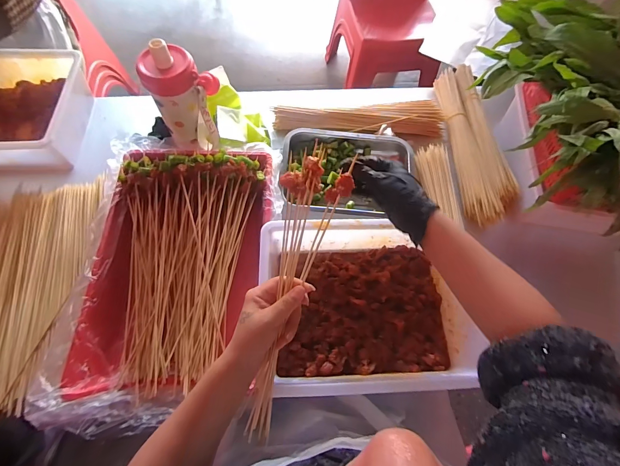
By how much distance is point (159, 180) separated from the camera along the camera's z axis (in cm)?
49.3

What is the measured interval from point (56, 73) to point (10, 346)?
0.529 m

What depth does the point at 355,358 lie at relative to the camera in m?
0.479

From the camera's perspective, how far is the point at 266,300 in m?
0.378

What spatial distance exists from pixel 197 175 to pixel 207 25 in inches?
64.13

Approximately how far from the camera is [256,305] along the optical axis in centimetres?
37.6

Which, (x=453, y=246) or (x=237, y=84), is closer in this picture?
(x=453, y=246)

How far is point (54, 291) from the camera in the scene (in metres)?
0.500

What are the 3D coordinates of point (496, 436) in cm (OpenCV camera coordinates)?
(17.5, 19.1, 29.5)

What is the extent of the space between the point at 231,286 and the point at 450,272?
0.323 m

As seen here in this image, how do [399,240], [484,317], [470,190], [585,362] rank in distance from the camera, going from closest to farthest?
[585,362], [484,317], [399,240], [470,190]

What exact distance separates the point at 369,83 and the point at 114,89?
959 mm

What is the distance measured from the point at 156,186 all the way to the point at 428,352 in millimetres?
498

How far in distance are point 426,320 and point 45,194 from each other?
0.715 metres

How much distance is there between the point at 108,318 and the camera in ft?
1.524

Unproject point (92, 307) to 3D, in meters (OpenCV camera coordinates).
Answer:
(-0.309, 0.106, 0.448)

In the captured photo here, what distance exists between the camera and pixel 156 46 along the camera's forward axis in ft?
1.435

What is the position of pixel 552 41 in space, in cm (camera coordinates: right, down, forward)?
(39.6, -31.1, 51.3)

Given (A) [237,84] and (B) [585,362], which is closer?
(B) [585,362]

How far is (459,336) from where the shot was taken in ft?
1.553

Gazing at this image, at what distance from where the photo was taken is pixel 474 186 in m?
0.609

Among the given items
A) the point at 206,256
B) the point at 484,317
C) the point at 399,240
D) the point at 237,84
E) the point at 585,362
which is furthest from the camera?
the point at 237,84
